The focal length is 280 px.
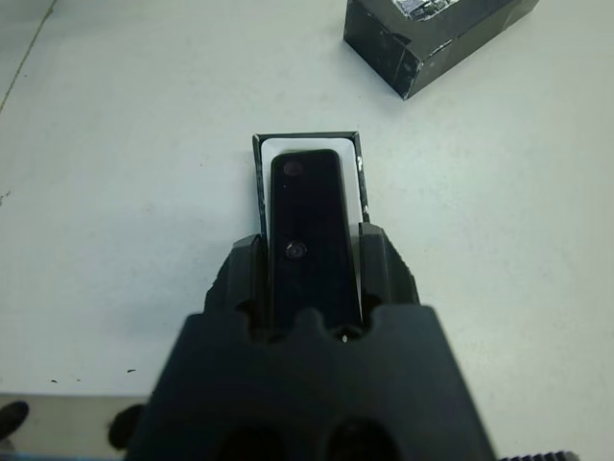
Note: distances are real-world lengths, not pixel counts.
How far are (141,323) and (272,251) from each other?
77mm

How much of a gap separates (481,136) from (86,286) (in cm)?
21.4

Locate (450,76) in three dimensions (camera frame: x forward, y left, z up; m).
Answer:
(0.161, -0.076, 0.097)

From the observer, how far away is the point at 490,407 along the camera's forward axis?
126mm

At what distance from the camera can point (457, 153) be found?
0.152 meters

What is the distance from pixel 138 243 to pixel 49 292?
0.153 feet

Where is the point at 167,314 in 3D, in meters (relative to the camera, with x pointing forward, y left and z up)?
(0.132, 0.069, -0.031)

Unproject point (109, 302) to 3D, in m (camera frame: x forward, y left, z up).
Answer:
(0.132, 0.097, -0.026)

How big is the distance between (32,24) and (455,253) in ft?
0.929

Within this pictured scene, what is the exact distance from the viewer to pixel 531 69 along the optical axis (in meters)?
0.163

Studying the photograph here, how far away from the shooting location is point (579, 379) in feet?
0.426

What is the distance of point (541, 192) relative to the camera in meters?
0.148

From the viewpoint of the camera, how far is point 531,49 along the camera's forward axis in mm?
166

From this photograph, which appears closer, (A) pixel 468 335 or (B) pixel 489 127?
(A) pixel 468 335

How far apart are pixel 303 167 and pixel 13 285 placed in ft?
0.493

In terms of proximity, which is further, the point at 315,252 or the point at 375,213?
the point at 375,213

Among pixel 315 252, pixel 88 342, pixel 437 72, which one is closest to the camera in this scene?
pixel 315 252

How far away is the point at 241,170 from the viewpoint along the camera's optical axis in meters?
0.147

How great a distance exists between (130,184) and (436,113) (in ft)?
0.542

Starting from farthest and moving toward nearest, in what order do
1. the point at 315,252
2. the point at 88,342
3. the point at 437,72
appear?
1. the point at 437,72
2. the point at 88,342
3. the point at 315,252

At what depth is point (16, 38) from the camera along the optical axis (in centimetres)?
16.1

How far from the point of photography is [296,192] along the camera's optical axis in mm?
113

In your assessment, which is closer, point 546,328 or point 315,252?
point 315,252
